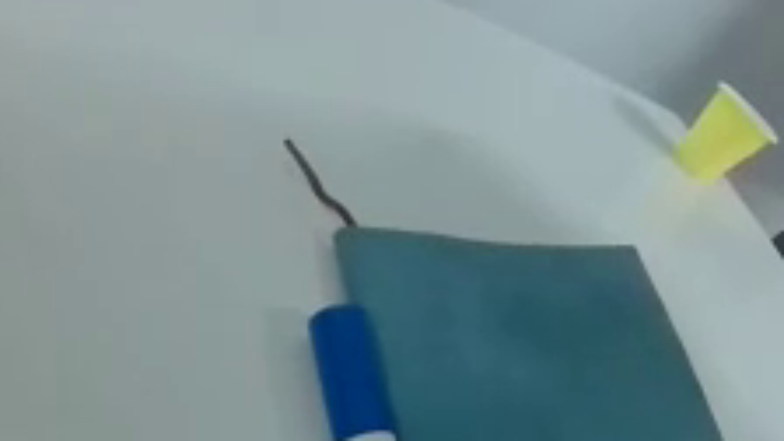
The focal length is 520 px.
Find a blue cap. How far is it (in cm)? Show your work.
Location: (344, 351)
Opposite edges: (335, 305), (363, 432)
Span in pixels = sqrt((363 - 335)**2 + (432 - 305)**2) = 130 px
True span ~ 3.8 cm
Distance = focal length * true span / span in pixels = 520 * 3.8 / 130 = 15.2 cm
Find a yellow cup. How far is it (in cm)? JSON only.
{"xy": [726, 131], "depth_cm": 42.7}
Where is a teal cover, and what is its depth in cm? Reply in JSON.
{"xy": [547, 407], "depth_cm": 18.2}
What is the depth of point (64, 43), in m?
0.170
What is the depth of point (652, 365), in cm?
22.6
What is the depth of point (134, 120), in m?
0.166
